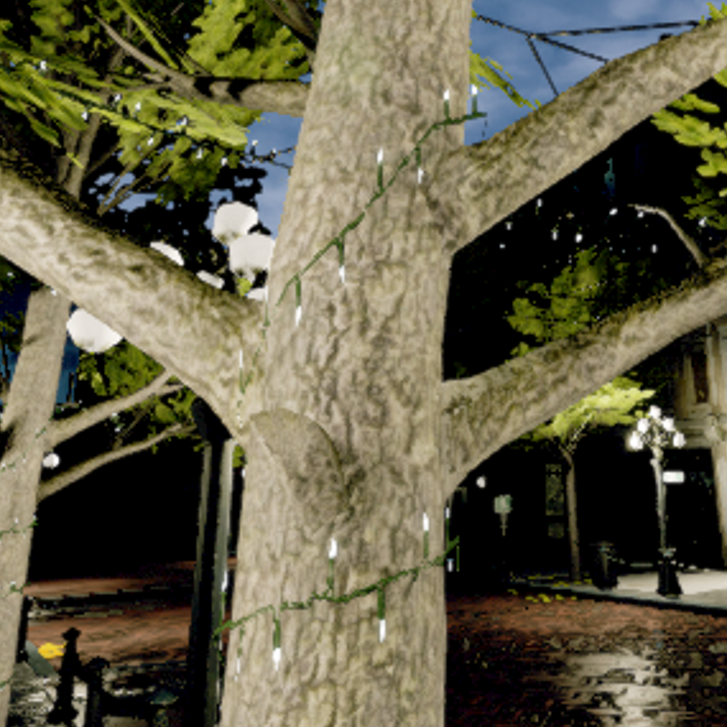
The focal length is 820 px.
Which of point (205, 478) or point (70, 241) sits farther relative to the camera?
point (205, 478)

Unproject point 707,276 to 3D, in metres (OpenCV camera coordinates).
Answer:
(0.72, -0.18, 1.60)

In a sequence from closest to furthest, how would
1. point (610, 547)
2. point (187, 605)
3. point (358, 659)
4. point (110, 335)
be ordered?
1. point (358, 659)
2. point (110, 335)
3. point (610, 547)
4. point (187, 605)

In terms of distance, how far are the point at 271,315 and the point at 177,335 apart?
0.14 m

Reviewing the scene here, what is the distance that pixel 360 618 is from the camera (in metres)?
1.19

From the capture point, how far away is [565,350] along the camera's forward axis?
1.53 m

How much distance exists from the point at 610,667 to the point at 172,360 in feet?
36.0

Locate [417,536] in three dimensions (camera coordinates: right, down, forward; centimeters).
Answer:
(9, 24, 125)

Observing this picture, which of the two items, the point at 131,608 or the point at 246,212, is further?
the point at 131,608

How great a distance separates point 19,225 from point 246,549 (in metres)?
0.60

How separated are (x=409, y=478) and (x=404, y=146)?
53 cm

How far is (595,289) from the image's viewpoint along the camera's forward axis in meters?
18.6

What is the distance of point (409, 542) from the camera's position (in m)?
1.23

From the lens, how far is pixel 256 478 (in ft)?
4.27

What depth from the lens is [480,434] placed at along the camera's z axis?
143 centimetres

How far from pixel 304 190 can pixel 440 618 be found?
695mm

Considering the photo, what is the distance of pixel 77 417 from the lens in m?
6.52

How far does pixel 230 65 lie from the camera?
6490 millimetres

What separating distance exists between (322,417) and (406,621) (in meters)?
0.31

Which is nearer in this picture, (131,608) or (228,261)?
(228,261)

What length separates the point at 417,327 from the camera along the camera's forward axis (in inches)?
50.9

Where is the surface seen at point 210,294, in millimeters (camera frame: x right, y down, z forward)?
(-233, -120, 1390)

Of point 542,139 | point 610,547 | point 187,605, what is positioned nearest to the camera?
point 542,139
